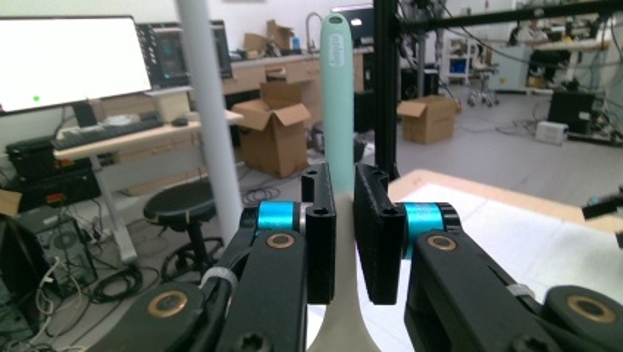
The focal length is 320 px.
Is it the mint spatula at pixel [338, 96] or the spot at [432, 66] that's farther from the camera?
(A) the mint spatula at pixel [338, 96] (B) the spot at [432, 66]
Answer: (B) the spot at [432, 66]
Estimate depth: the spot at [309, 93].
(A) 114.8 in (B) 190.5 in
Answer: (A) 114.8 in
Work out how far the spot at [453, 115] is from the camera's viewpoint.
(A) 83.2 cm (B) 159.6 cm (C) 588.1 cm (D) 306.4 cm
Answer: (D) 306.4 cm
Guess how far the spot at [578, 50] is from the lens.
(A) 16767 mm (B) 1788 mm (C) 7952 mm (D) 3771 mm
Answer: (D) 3771 mm
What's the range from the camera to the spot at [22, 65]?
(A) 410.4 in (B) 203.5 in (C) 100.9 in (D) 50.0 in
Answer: (D) 50.0 in
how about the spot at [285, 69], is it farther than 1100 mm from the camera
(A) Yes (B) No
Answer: (A) Yes
